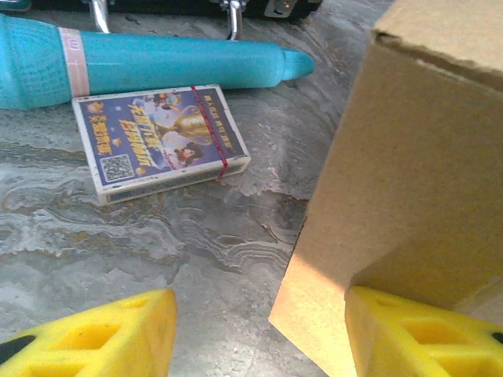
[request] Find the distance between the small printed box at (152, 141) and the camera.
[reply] About 173 mm.
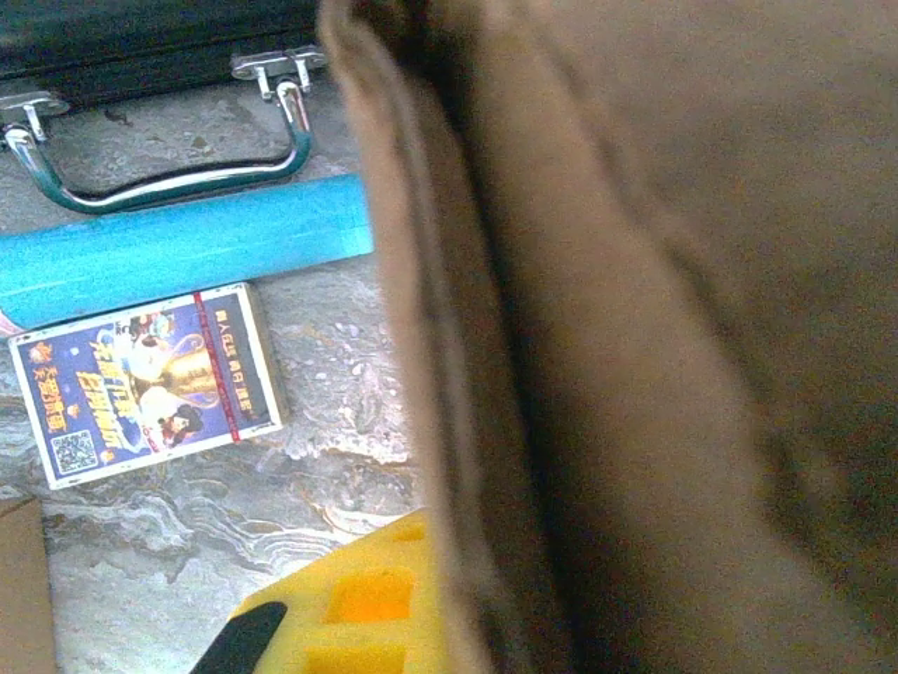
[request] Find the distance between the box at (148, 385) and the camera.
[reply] About 209 mm.
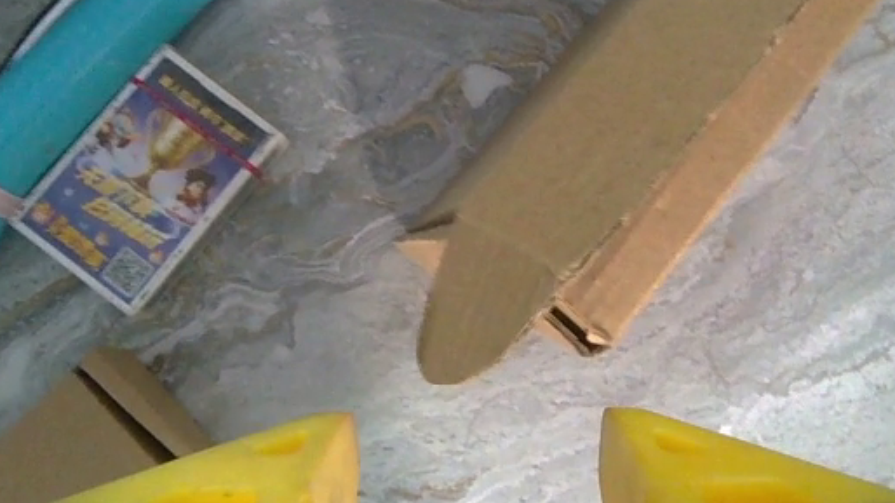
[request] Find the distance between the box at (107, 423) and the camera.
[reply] About 221 mm.
